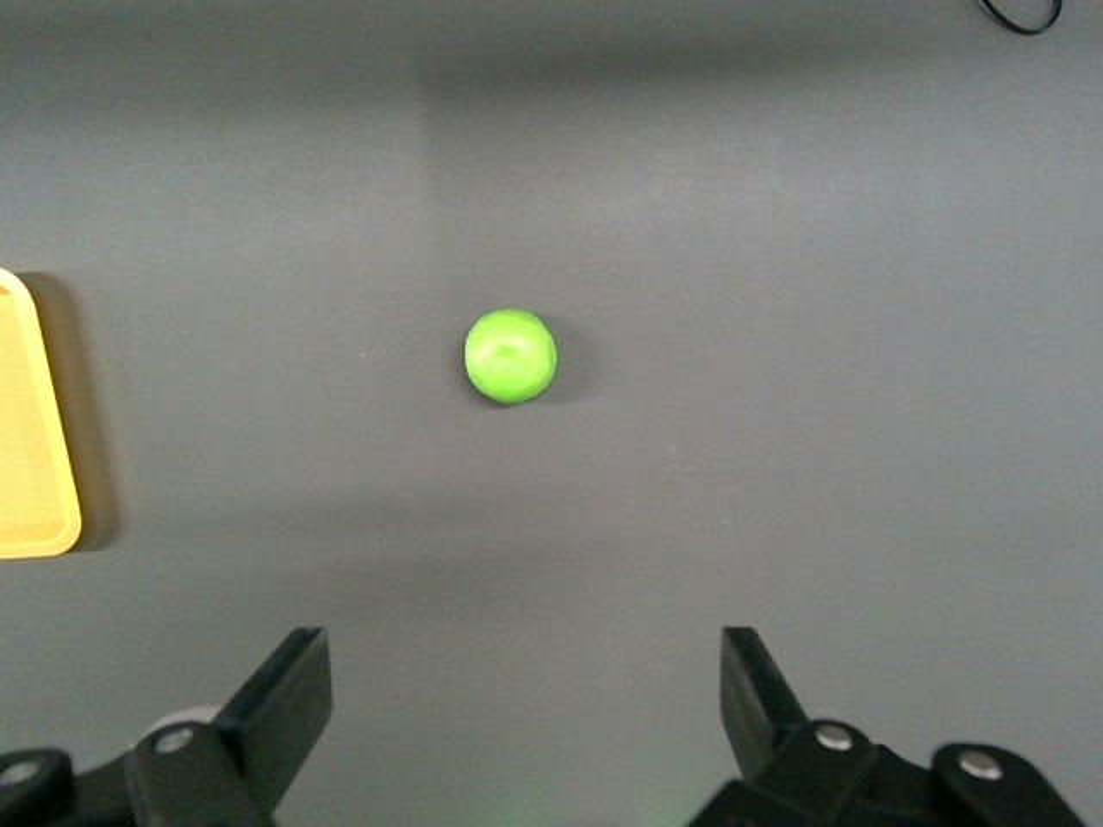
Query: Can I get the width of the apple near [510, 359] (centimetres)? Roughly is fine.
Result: About 8 centimetres, judging by the image.
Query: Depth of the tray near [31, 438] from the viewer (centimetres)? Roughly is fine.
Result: Approximately 62 centimetres.
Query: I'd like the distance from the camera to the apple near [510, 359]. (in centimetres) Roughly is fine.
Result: It's about 53 centimetres away.
